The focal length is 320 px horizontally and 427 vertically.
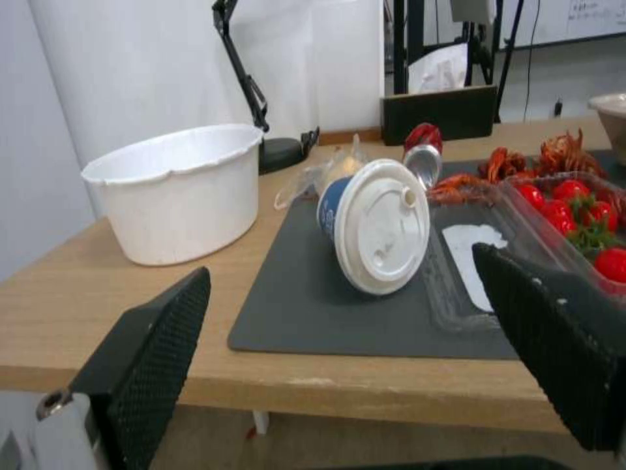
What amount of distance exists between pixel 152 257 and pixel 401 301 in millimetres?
297

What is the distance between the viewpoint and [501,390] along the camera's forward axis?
200 mm

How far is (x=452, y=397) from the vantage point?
205 mm

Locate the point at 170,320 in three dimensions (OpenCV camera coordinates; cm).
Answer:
(-4.0, 1.7, 8.8)

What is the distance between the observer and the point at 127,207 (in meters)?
0.358

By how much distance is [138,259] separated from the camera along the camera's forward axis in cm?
39.8

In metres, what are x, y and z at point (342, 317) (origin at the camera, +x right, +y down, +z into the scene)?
(0.027, 0.051, 0.276)

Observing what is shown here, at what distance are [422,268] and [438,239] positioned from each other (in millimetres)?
54

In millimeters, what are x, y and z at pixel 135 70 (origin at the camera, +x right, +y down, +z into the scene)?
(-481, -344, 858)

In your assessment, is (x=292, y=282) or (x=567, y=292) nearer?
(x=567, y=292)

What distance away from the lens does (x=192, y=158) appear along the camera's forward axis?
53.5 centimetres

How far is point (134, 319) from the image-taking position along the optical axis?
8.5cm

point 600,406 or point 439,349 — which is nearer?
point 600,406

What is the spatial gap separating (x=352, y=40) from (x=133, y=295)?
59.6 centimetres

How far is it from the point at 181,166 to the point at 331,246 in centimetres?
30.5

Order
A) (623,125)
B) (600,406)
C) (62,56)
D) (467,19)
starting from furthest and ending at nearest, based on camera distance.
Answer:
(467,19), (62,56), (623,125), (600,406)

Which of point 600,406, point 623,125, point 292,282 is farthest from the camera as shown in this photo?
point 623,125

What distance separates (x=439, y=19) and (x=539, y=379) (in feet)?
8.798

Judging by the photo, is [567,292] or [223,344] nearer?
[567,292]

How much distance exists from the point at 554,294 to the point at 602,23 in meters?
2.954

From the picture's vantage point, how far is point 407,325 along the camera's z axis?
257 millimetres

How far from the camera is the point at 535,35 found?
7.105ft

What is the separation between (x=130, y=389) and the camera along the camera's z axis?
0.071 meters
